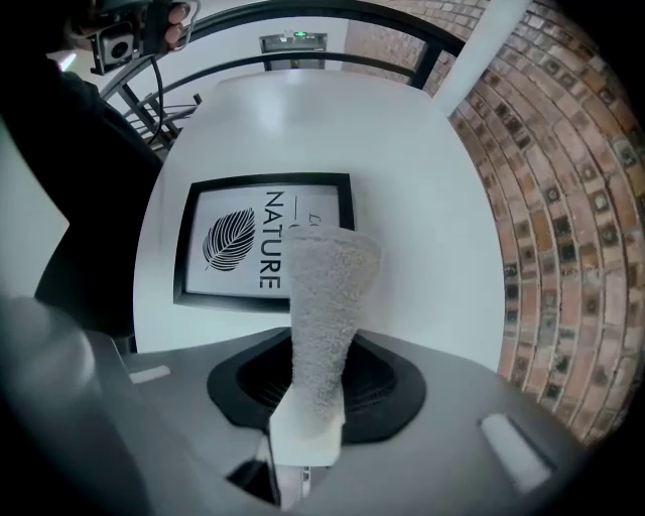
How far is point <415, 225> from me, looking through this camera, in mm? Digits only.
171
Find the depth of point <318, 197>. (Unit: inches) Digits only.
6.6
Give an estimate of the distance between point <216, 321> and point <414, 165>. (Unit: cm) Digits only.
33.1
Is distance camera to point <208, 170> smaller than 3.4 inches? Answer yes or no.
no
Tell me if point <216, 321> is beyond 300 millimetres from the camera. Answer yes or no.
no
